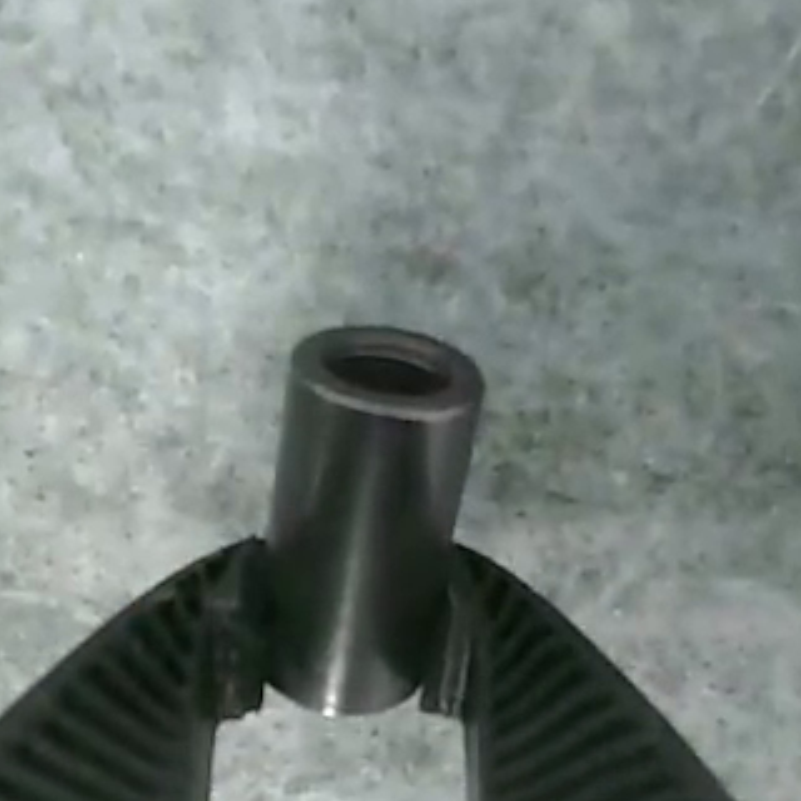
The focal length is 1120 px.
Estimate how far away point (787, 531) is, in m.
0.13
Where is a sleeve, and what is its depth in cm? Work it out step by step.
Location: (366, 494)
Edges: (335, 713), (394, 327)
Apparent size = √((394 - 335)² + (713 - 327)²) = 390 px
Actual size ≈ 3.8 cm
Distance = focal length · actual size / apparent size = 1120 · 3.8 / 390 = 10.9 cm
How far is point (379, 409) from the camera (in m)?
0.10
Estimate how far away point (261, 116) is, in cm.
12.0
